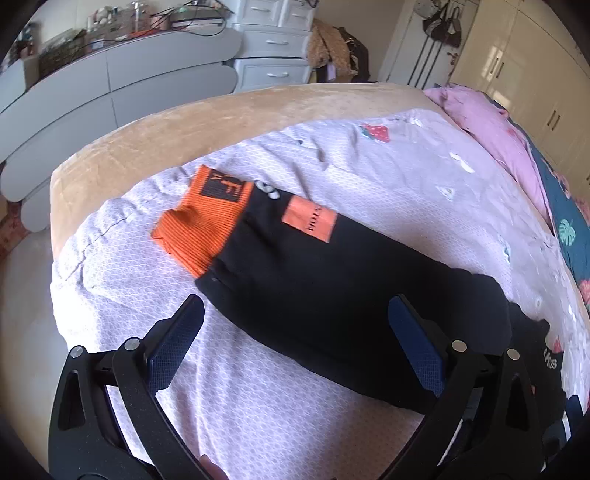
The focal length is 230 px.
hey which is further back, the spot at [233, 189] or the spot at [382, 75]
The spot at [382, 75]
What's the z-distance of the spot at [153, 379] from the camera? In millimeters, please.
55 millimetres
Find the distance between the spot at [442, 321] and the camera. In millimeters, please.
156 millimetres
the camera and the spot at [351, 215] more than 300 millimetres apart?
No
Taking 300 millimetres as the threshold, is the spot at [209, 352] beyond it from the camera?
No
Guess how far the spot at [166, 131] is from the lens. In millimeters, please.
260 millimetres
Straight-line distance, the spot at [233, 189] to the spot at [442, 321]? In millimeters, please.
209 millimetres
